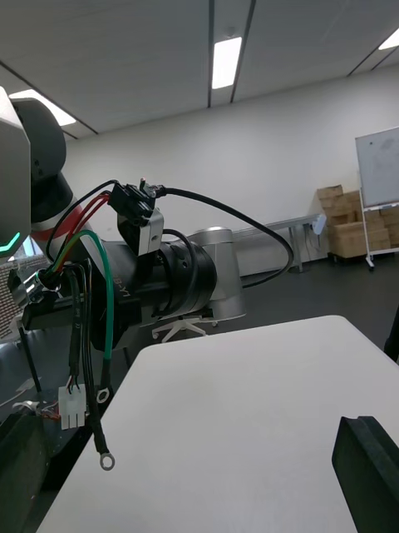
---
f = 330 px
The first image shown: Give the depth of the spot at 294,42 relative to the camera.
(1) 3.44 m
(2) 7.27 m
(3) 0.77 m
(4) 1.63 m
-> (1)
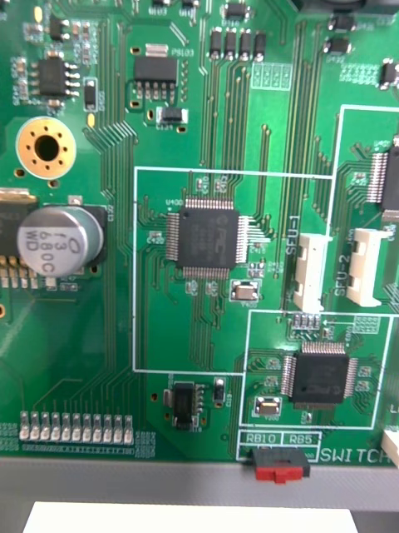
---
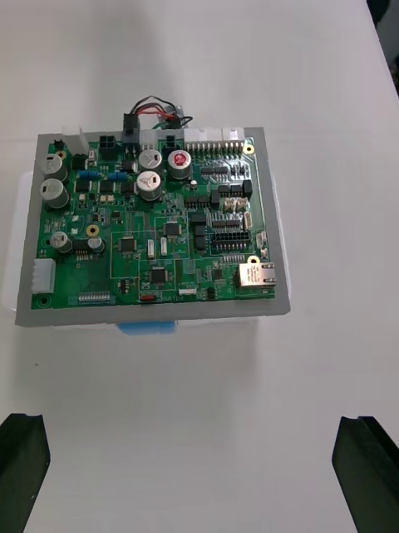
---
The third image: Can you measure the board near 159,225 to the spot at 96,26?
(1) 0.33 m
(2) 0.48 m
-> (2)
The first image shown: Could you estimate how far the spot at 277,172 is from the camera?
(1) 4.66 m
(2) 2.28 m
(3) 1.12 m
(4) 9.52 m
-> (1)
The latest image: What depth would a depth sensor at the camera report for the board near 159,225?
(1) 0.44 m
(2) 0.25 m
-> (2)
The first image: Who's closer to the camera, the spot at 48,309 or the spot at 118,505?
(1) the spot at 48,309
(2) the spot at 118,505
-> (1)
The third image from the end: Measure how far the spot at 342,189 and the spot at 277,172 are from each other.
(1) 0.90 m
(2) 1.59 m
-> (1)
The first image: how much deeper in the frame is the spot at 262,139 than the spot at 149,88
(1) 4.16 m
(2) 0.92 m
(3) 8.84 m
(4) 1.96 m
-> (2)
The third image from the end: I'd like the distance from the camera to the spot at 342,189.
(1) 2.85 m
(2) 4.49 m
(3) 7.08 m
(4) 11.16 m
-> (2)
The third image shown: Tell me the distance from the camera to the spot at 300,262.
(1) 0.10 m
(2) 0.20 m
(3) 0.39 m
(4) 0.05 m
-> (3)
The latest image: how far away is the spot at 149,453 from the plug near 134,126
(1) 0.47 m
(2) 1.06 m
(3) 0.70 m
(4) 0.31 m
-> (4)
